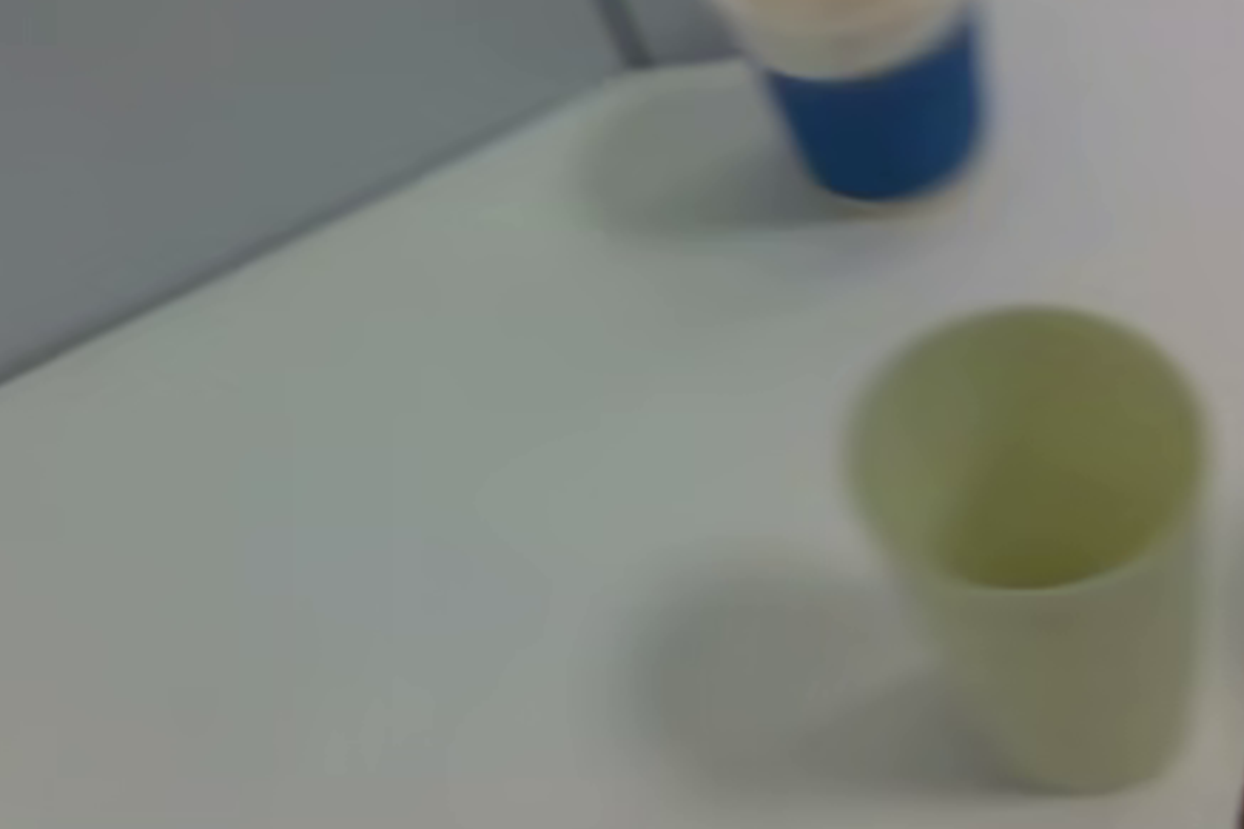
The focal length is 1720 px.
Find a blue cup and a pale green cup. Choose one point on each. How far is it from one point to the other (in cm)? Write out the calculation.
Blue cup: pixel (866, 27), depth ≈ 47.0 cm
Pale green cup: pixel (1031, 536), depth ≈ 37.8 cm
Gap across the image ≈ 13.0 cm
Depth gap = 47.0 - 37.8 = 9.2 cm
Straight-line distance = √(gap across the image² + depth gap²) = √(13.0² + 9.2²) = 15.9 cm
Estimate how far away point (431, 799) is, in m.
0.45
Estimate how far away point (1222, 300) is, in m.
0.46
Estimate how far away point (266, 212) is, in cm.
63.3
